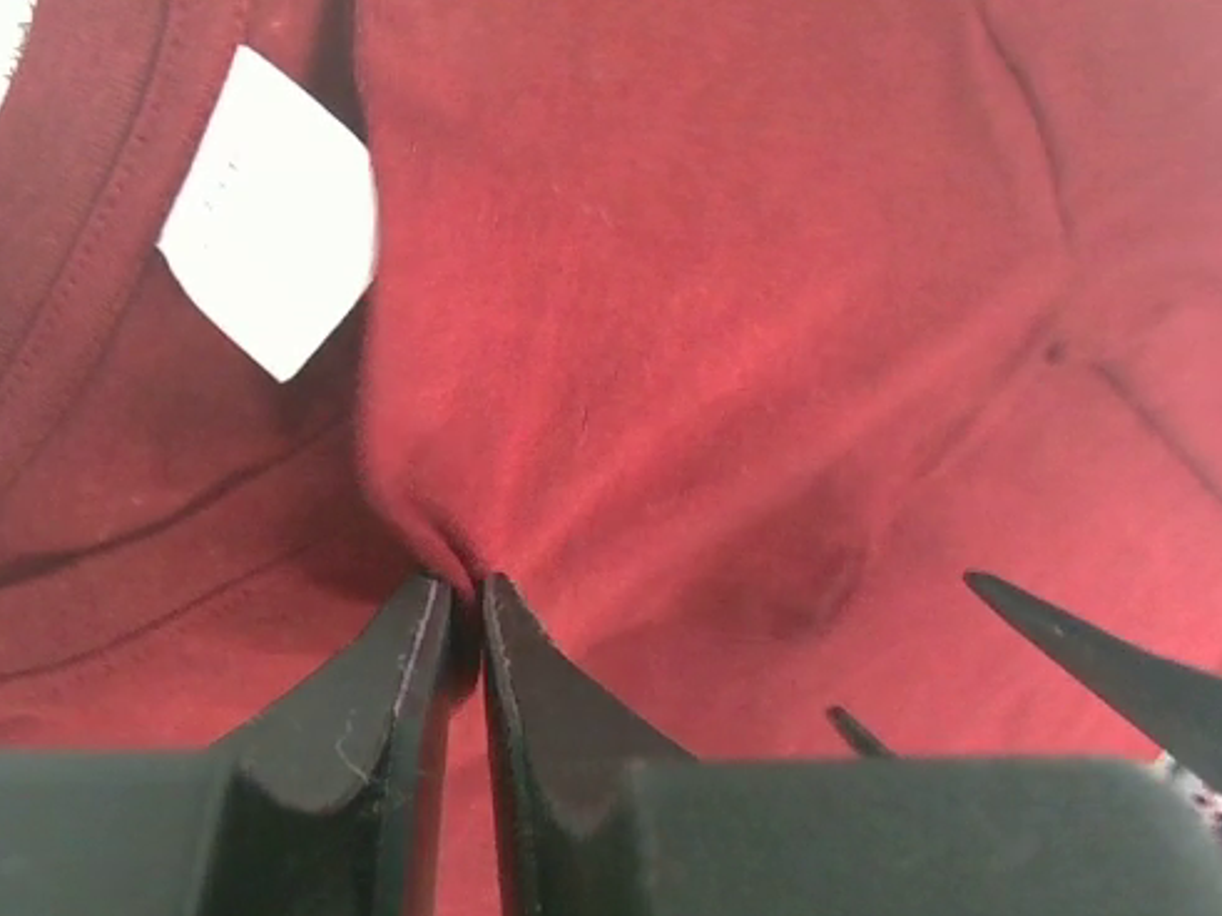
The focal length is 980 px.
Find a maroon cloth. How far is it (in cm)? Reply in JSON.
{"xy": [832, 205], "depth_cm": 20.0}
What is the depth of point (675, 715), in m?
0.27
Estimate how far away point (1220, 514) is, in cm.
37.3
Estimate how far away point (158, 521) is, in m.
0.17
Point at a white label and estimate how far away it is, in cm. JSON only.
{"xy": [270, 237], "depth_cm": 14.8}
